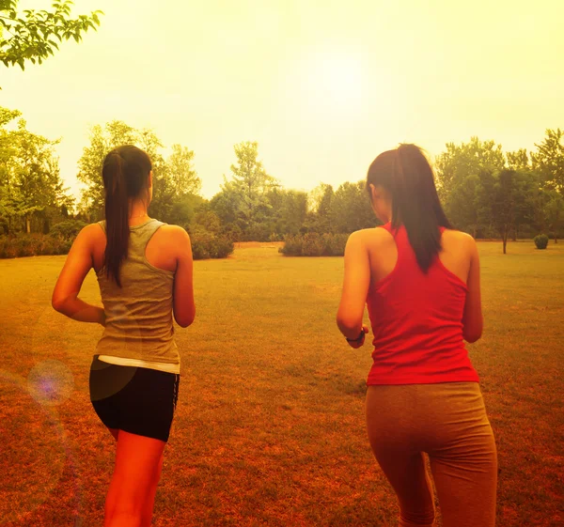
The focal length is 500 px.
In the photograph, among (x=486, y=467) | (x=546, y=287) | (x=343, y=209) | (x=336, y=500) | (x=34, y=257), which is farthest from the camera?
(x=343, y=209)

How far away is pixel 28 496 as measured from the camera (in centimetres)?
372

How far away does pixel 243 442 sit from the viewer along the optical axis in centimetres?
471

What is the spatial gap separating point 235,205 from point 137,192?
64206 millimetres

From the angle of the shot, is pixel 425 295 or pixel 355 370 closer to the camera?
pixel 425 295

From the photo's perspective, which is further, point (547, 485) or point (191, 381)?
point (191, 381)

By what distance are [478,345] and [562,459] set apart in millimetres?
4531

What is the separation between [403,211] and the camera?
192 cm

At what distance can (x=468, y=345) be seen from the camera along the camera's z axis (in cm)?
884

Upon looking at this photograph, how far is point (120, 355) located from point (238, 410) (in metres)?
3.64

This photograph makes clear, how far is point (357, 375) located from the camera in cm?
699

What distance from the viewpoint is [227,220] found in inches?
2559

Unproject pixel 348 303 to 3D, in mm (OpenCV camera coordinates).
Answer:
(250, 152, 1888)

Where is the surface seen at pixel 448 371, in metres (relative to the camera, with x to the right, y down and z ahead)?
(0.60, 0.39, 1.82)

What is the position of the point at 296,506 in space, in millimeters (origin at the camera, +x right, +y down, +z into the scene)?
(105, 1751, 3604)

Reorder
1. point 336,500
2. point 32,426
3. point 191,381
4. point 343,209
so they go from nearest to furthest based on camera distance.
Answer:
point 336,500, point 32,426, point 191,381, point 343,209

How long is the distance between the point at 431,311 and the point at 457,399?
0.32 m

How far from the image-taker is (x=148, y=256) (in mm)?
2125

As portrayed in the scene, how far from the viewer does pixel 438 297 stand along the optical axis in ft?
6.09

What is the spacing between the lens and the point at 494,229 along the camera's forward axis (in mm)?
56562

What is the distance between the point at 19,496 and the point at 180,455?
1.29m

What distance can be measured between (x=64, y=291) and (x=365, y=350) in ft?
23.0

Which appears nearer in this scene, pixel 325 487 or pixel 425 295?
pixel 425 295
